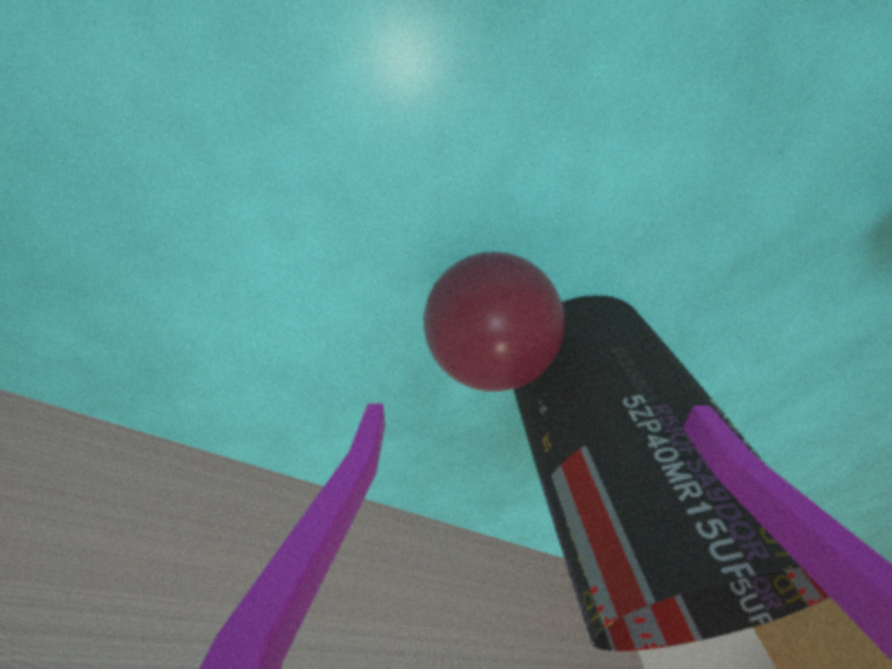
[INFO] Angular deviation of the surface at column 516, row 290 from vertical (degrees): 27
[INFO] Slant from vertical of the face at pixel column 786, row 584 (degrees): 0
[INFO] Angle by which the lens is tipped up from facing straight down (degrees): 41
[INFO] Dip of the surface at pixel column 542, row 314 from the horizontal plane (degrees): 50
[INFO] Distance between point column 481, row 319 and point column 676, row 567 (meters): 0.106
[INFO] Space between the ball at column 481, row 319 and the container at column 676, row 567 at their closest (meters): 0.009
